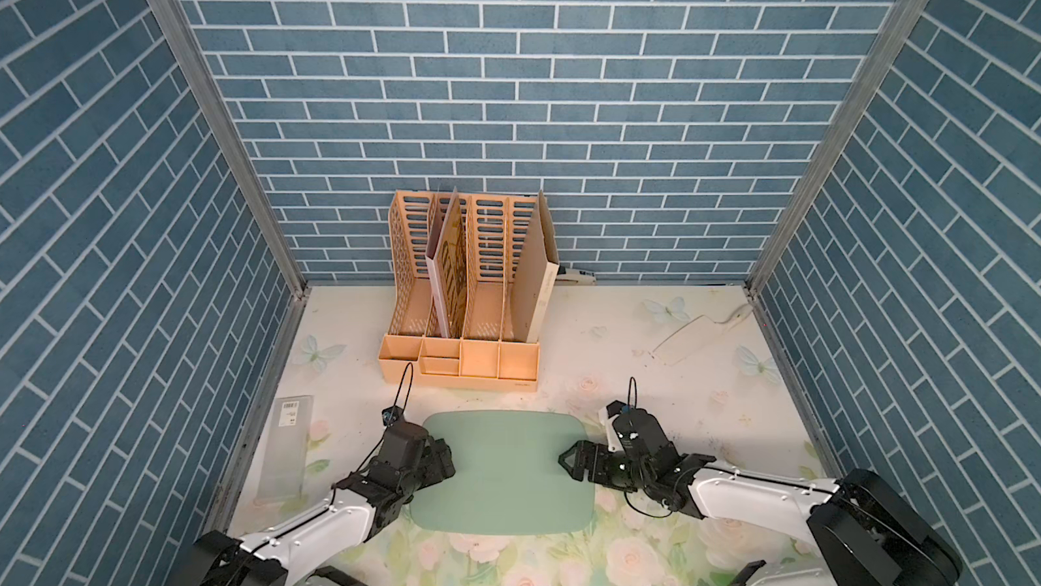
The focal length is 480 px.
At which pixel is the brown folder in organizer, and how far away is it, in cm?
(448, 290), 95.6 cm
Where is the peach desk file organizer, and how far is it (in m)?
(467, 294), 1.061 m
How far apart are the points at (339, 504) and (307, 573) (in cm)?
8.9
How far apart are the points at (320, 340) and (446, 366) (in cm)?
33.1
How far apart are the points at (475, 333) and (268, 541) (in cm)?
70.3
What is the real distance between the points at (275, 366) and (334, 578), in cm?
60.7
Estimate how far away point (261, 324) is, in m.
1.11
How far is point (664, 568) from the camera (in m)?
0.81
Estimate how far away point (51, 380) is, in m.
0.59
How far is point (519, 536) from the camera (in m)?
0.84
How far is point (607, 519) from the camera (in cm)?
86.5
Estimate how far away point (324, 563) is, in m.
0.55
